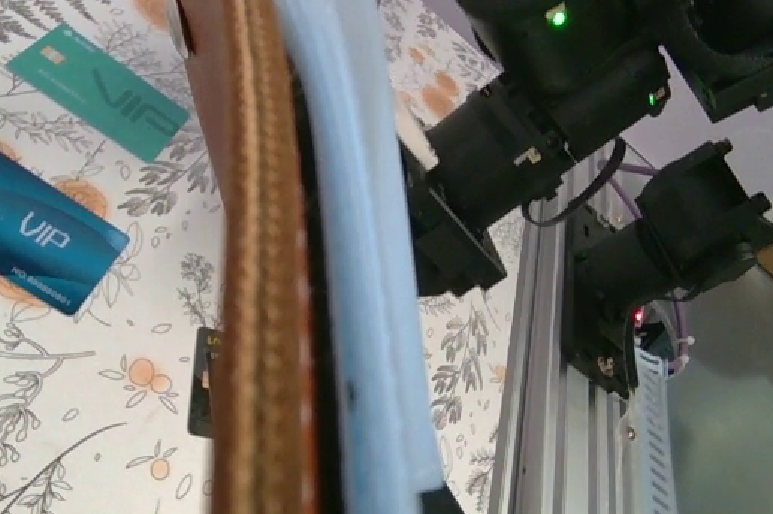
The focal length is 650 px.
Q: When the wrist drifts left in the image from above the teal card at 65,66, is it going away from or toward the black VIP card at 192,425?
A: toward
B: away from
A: B: away from
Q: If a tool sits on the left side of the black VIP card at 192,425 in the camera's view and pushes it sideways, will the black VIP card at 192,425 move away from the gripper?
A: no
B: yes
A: A: no
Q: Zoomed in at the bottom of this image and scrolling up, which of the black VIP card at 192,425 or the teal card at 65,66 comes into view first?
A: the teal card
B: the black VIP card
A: B: the black VIP card
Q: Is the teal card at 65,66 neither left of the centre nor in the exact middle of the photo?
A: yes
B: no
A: B: no
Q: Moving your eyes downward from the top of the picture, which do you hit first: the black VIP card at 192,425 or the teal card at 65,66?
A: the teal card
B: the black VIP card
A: A: the teal card
